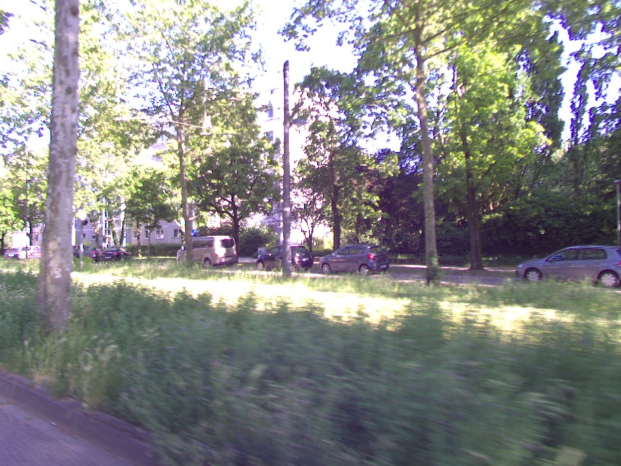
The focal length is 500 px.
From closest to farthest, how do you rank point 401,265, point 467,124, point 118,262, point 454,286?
1. point 454,286
2. point 467,124
3. point 401,265
4. point 118,262

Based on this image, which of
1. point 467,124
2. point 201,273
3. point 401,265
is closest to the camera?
point 201,273

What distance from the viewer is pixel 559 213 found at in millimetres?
29228

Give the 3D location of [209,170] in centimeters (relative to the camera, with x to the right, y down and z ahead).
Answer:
(-716, -428, 3541)

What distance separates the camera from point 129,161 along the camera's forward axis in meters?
65.4

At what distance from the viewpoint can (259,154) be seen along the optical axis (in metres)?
33.2

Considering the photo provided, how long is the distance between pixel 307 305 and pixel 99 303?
180 inches

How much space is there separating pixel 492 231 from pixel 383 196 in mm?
11141

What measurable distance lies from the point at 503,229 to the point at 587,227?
177 inches

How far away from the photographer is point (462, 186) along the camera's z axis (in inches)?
939

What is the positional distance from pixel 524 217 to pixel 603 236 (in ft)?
13.6

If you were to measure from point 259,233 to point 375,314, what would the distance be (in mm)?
43377

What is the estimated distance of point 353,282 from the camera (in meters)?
14.7

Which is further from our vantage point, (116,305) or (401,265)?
(401,265)

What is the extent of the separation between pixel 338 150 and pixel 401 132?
399cm

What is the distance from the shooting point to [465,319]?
8.78 metres

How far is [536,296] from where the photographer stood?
1149 centimetres

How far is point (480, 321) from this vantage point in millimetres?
8580

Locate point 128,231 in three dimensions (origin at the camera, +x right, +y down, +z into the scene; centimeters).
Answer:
(-2820, -23, 7695)

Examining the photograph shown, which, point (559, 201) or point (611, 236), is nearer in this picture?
point (611, 236)

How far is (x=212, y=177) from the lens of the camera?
3596 cm

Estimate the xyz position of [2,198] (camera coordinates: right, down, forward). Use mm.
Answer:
(-37710, -4152, 60493)

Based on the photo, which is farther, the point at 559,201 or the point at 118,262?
the point at 118,262
